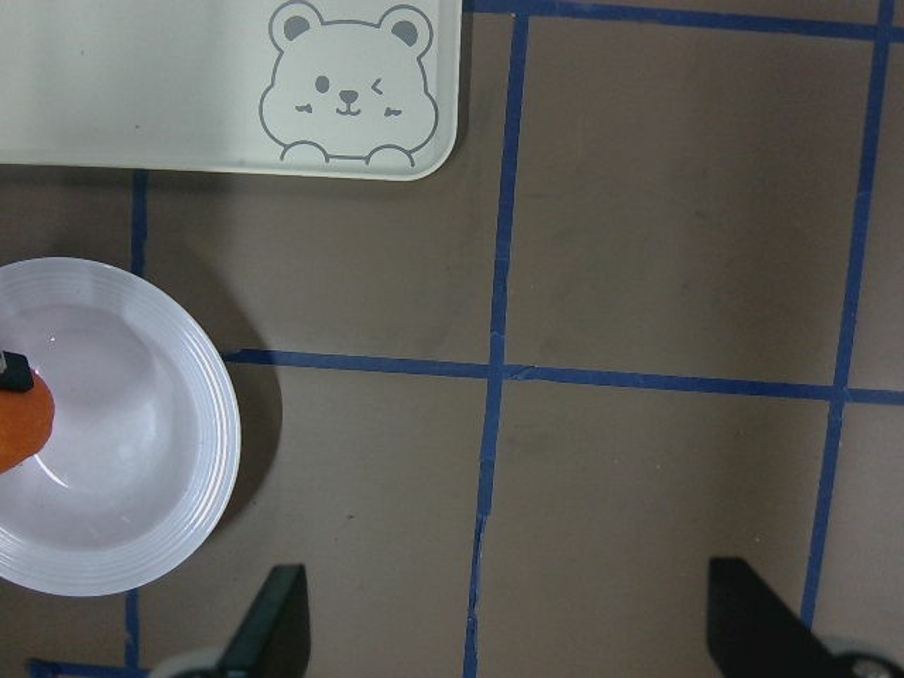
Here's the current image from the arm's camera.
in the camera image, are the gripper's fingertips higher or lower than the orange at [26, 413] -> Lower.
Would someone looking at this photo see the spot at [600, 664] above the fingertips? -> No.
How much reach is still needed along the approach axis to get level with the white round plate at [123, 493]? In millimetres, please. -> Approximately 283 mm.
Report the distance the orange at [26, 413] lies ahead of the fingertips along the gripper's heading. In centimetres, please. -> Approximately 20.7 cm.
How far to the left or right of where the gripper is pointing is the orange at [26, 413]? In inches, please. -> Left by 10.0 in.
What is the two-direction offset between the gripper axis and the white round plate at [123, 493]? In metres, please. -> Left by 0.241 m; down by 0.074 m.
